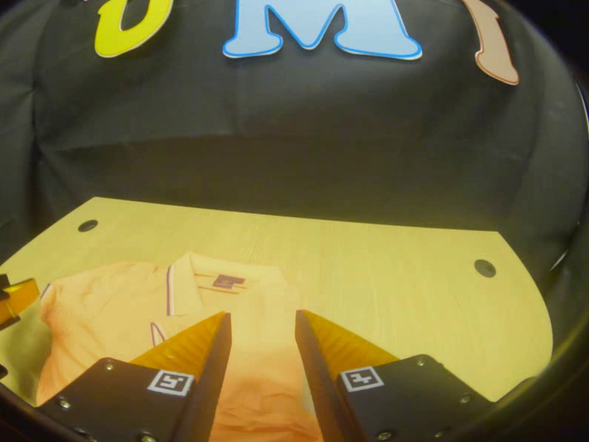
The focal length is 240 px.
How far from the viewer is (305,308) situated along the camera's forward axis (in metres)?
0.287

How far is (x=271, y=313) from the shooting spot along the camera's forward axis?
0.857 feet

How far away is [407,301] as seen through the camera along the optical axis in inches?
11.62

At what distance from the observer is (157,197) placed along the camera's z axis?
0.494 meters

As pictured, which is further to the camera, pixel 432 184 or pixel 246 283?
pixel 432 184

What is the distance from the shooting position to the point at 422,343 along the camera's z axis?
0.759 ft

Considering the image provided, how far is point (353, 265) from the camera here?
0.361 m

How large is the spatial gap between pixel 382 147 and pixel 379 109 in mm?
75

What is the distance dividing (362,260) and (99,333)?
40.5 cm

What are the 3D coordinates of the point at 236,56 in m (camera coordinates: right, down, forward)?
(-0.089, -0.324, 0.312)

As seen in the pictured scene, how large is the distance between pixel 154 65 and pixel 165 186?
313 mm

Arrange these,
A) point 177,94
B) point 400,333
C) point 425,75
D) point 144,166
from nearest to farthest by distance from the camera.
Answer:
point 400,333
point 425,75
point 177,94
point 144,166

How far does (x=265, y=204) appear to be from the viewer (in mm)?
469

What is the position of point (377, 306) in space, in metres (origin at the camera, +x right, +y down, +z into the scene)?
(0.115, 0.130, 0.290)

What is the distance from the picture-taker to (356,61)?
295 millimetres

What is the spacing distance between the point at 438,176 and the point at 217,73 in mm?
460

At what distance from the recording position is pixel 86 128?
1.269 ft

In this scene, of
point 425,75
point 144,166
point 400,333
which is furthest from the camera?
point 144,166

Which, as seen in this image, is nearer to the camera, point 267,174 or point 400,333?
point 400,333

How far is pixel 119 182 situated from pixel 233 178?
32.7 centimetres

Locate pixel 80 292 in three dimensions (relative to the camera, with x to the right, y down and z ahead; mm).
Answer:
(-322, 133, 240)

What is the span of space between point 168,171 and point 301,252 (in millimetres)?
337

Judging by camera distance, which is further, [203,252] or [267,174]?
[267,174]
